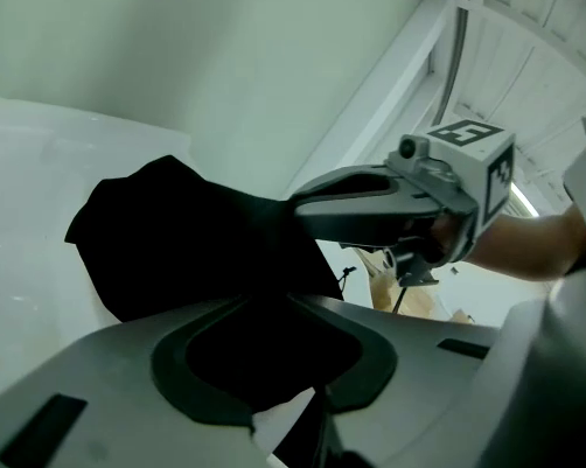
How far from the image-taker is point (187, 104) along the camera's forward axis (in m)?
0.36

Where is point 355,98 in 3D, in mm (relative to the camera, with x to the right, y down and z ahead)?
(391, -765, 833)

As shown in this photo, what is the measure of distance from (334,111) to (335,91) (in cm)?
12.2

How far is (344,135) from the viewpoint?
2.993ft

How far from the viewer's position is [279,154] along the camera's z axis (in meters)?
0.83

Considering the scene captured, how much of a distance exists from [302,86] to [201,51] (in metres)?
0.45

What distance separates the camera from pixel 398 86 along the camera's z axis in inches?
29.89

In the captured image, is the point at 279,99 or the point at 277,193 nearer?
the point at 279,99

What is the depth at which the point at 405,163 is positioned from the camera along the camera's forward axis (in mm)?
140

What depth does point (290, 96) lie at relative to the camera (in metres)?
0.58

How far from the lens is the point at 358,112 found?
850 millimetres

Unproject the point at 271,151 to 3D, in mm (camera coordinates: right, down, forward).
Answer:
(-96, -393, 771)

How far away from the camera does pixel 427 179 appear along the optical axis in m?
0.12

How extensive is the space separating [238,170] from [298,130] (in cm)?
36.4

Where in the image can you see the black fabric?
[186, 237]

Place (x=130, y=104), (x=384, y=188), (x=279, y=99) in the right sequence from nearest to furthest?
(x=384, y=188), (x=130, y=104), (x=279, y=99)

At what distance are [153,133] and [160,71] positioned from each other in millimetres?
185

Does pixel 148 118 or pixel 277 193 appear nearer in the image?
pixel 148 118
